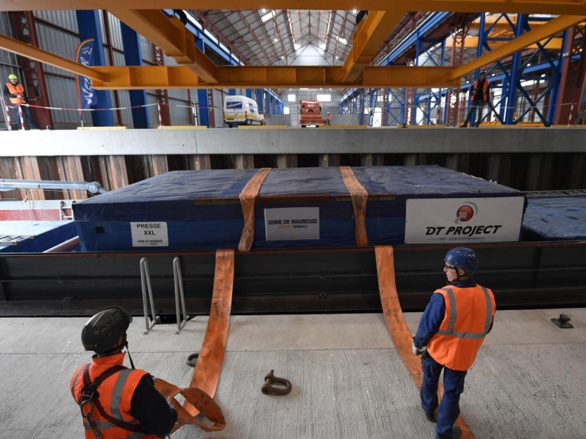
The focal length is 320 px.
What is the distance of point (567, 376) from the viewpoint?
9.85 ft

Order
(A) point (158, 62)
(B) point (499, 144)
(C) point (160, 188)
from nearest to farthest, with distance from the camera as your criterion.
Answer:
(C) point (160, 188) < (B) point (499, 144) < (A) point (158, 62)

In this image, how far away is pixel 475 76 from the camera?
1748 centimetres

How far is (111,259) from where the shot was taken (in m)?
4.62

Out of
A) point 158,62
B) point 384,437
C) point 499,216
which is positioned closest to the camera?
point 384,437

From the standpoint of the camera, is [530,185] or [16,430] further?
[530,185]

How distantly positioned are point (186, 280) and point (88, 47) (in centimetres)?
1103

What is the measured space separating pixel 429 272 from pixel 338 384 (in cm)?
214

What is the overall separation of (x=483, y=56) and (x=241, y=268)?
6348 mm

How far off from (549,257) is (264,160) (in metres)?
7.91

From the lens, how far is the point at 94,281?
4742mm

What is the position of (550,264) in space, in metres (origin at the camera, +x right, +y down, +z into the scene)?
(3.78, 0.66, 4.37)

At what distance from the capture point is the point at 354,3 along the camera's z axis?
3186 millimetres

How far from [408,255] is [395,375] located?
171 cm

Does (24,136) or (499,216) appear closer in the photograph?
(499,216)

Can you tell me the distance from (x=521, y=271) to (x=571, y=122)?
12273 millimetres

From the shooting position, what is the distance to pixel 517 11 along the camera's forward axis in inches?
138

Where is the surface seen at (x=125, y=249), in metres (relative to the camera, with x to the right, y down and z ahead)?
(-2.28, 0.41, 4.69)

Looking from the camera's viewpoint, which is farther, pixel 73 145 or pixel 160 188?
pixel 73 145

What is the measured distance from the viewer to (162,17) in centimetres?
474

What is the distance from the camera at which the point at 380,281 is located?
4228 millimetres

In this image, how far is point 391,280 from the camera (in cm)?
423

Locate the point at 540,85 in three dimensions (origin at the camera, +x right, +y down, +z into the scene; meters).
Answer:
(26.09, -14.06, 31.50)
